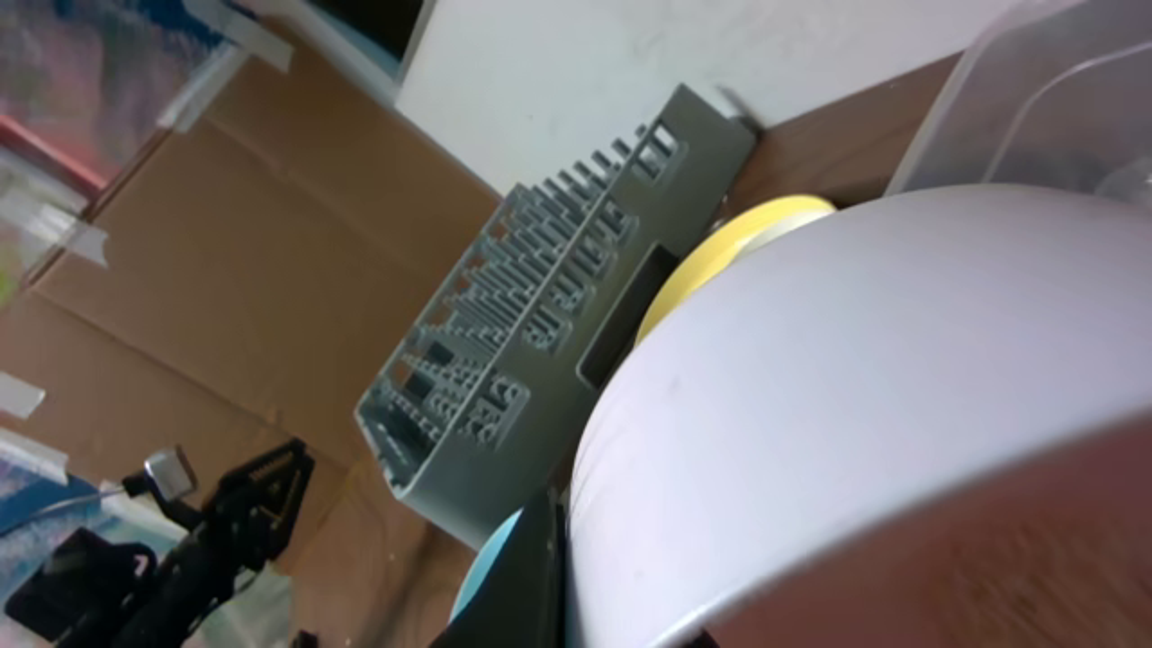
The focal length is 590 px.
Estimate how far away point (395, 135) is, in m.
1.099
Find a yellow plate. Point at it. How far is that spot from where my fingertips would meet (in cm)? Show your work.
Where the fingertips would meet: pixel (569, 535), depth ≈ 9.5 cm
Yellow plate: pixel (785, 213), depth ≈ 42.8 cm
Ahead = object depth - fingertip depth = 42.8 - 9.5 = 33.3 cm
Right of the fingertips ≈ 15.8 cm
Down from the fingertips ≈ -11.4 cm
Total distance = sqrt(ahead^2 + right^2 + down^2) = sqrt(33.3^2 + 15.8^2 + (-11.4)^2) = 38.6 cm
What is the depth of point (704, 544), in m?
0.059
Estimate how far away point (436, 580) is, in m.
0.561
